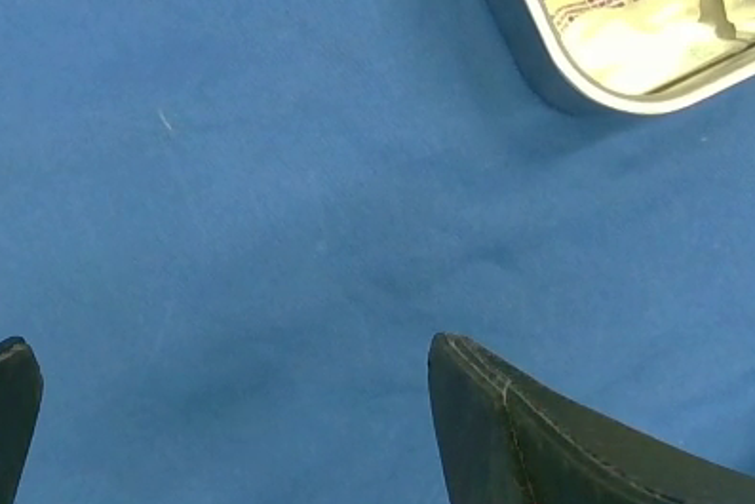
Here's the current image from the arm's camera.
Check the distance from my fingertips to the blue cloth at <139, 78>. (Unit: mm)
135 mm

